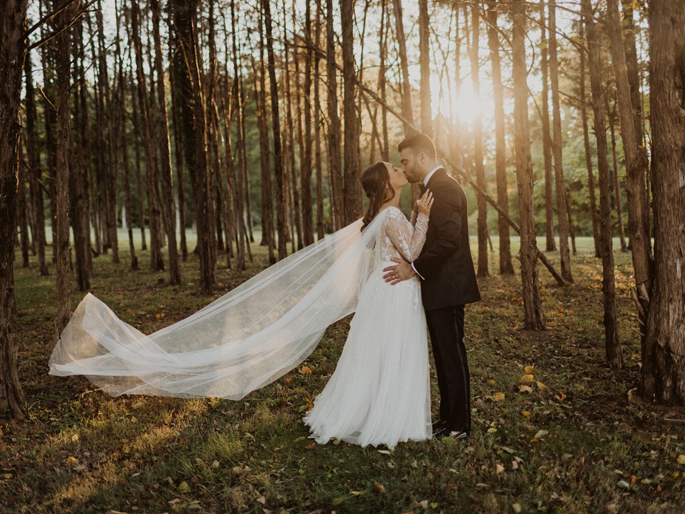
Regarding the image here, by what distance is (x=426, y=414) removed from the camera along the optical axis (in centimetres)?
497

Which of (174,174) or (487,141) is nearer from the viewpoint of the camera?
(487,141)

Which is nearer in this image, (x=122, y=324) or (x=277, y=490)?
(x=277, y=490)

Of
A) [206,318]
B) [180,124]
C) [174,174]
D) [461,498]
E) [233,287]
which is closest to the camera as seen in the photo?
[461,498]

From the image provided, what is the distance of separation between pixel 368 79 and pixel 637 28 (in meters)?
18.3

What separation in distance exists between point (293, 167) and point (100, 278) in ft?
27.9

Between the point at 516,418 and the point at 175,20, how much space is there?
14.3m

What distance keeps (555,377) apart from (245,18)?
16.9 meters

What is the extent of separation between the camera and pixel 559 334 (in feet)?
28.4

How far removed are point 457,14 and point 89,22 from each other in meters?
11.3

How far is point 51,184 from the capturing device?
61.8ft

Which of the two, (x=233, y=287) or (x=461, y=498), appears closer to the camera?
(x=461, y=498)

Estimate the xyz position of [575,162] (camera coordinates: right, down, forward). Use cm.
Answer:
(1498, -609, 3397)

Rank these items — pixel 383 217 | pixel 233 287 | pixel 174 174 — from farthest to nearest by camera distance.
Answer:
pixel 174 174 → pixel 233 287 → pixel 383 217

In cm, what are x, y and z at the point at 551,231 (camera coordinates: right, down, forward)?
(795, -99, 2015)

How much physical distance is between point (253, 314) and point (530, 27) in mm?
12500

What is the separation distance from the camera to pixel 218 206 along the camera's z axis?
2444 cm

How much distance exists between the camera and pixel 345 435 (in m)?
4.90

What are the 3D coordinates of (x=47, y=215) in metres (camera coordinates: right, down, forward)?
(-34.00, -4.77, 60.43)

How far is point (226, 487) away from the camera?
410 cm

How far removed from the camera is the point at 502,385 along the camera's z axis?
6352 mm

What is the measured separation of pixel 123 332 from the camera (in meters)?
5.76

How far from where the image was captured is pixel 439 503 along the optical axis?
3821 millimetres
